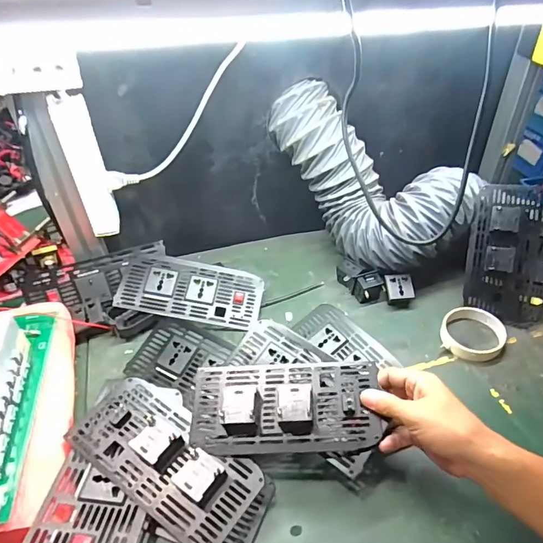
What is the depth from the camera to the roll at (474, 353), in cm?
59.1
